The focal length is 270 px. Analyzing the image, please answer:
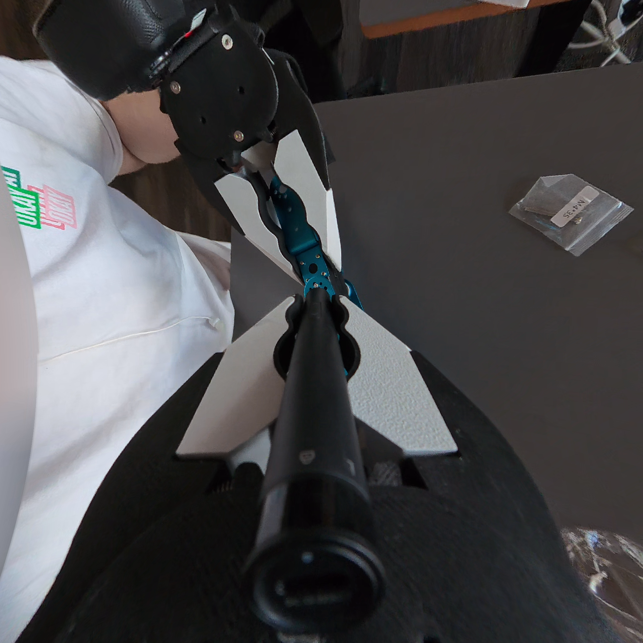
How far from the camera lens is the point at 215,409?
0.243 feet

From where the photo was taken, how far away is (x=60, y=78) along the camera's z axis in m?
0.262

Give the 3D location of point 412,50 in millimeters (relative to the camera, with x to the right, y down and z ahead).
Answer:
(362, -1079, 1075)

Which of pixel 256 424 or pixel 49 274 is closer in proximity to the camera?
pixel 256 424

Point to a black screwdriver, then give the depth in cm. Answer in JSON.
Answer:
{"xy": [313, 417], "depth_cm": 5.7}

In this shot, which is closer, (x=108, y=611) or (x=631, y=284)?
(x=108, y=611)

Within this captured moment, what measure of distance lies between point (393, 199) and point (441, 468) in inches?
9.73

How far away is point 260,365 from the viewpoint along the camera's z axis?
8.9 centimetres

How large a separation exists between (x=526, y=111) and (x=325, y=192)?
172mm

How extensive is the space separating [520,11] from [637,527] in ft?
4.960

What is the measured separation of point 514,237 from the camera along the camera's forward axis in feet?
0.731

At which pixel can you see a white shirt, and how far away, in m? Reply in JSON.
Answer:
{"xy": [104, 313], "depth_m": 0.242}

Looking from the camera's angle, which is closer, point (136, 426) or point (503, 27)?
point (136, 426)

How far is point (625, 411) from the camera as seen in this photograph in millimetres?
214

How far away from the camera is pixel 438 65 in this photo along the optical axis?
3.445ft

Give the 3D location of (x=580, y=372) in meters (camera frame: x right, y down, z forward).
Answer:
(0.212, 0.042, 0.221)

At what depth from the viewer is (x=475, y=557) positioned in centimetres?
4.4

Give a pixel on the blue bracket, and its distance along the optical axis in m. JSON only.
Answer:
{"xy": [299, 233], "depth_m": 0.214}

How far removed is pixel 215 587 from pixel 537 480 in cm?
31.6

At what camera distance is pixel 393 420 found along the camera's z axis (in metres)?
0.071
